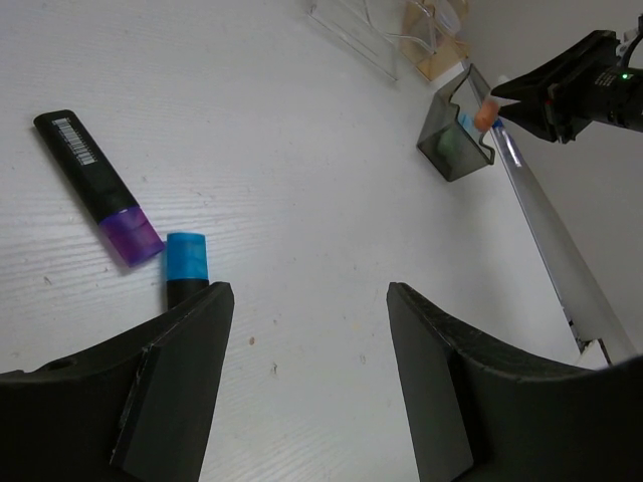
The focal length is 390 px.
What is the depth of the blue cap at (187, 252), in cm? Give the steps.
Physical span ≈ 3.1 cm
Opposite edges: (187, 233), (187, 278)
Span in the image = 278 - 233 = 45 px
Depth = focal length · physical span / span in the image = 390 · 3.1 / 45 = 26.9 cm
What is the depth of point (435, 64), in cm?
57.7
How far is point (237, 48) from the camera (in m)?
0.368
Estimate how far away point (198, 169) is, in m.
0.302
